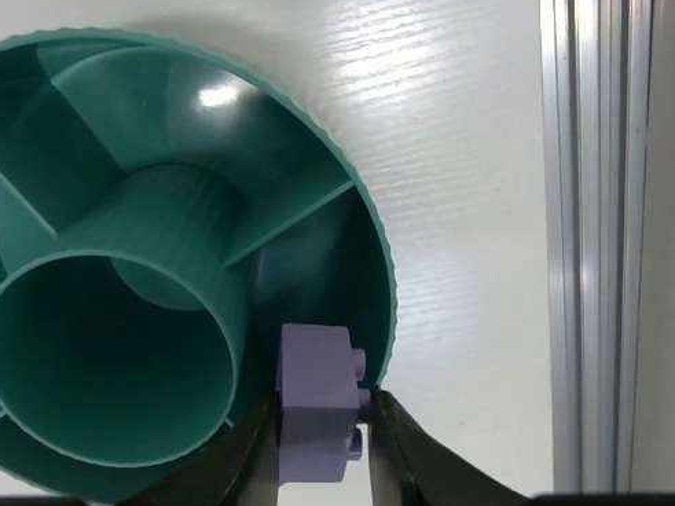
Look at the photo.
Query: Where would you grab the aluminium rail at pixel (x=593, y=233), its right or left side, to pull it out toward the nearest side edge of the image?
Result: Right
Query: Turning the photo upside down by spinning it 180 degrees, on which side would the aluminium rail at pixel (x=593, y=233) appear, left or right?
Result: Left
Query: Would the aluminium rail at pixel (x=593, y=233) lead if the lavender brick at pixel (x=318, y=404) and the aluminium rail at pixel (x=593, y=233) got reeled in toward the camera together?
Result: No
